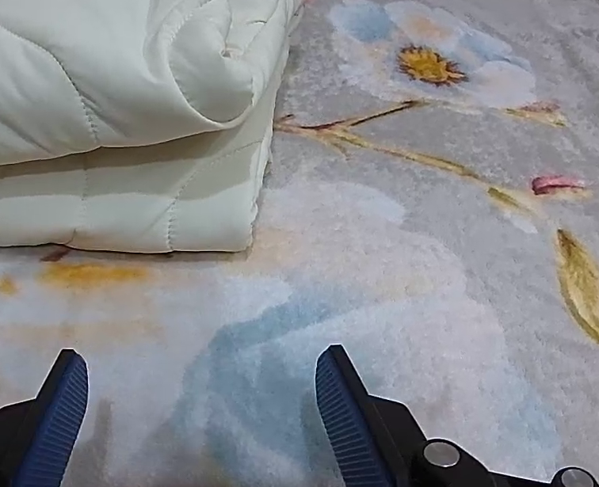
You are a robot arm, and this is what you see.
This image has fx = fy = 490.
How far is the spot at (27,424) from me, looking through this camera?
78mm

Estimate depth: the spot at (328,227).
209mm

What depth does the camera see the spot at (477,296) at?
184mm

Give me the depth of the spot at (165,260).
188mm

